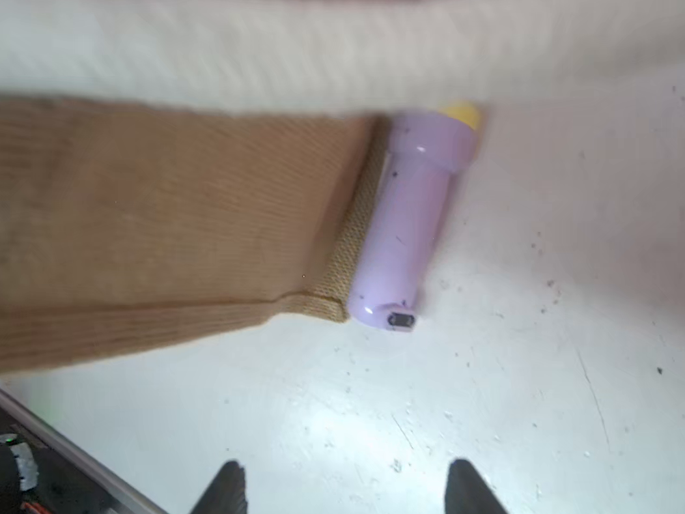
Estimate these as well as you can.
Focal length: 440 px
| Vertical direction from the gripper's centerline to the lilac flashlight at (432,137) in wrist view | Up |
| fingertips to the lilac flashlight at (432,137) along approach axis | 15.9 centimetres |
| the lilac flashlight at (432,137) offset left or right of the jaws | Right 4.1 centimetres |
